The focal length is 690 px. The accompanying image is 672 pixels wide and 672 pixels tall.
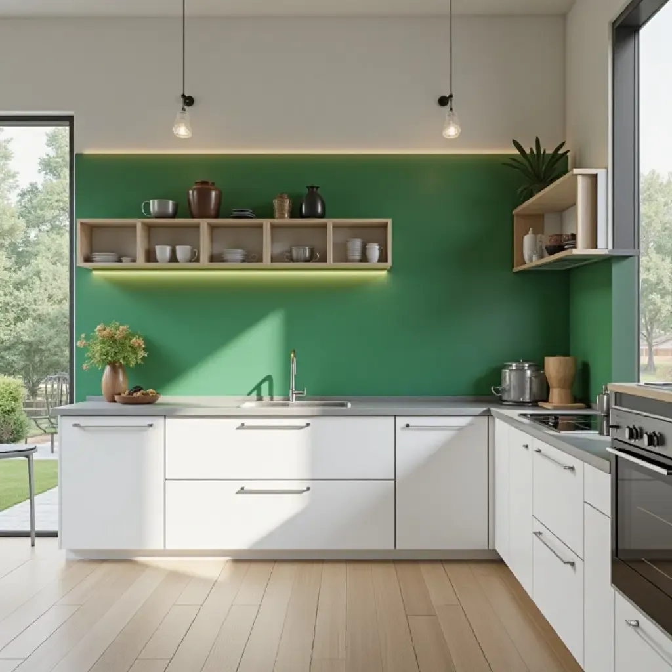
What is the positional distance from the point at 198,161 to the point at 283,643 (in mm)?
2786

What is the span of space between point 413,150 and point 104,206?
6.25 ft

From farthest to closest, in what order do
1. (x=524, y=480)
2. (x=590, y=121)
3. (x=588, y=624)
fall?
1. (x=590, y=121)
2. (x=524, y=480)
3. (x=588, y=624)

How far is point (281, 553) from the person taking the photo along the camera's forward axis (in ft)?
12.4

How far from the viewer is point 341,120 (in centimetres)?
421

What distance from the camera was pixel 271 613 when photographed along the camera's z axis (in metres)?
3.03

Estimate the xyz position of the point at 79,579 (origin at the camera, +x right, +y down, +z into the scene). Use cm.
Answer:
(-128, 122, 348)

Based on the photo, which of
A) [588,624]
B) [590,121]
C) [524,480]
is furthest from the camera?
[590,121]

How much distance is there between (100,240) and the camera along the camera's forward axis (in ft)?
13.9

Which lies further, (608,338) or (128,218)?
(128,218)

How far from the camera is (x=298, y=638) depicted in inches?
109

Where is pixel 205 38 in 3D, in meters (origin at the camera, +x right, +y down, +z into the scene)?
(-0.80, -1.81, 4.22)

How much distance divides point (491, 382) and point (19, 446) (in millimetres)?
2804

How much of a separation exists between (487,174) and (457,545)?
217 cm

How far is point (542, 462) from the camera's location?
283 cm

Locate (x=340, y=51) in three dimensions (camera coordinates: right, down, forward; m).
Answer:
(0.03, -1.73, 4.21)

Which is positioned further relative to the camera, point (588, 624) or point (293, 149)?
point (293, 149)

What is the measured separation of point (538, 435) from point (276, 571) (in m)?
1.59

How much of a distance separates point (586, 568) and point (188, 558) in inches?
89.1

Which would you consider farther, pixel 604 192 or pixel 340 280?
pixel 340 280

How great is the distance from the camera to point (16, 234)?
14.2 ft

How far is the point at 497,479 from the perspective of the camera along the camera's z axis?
3.63 meters

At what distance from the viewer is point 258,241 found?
4.20 metres
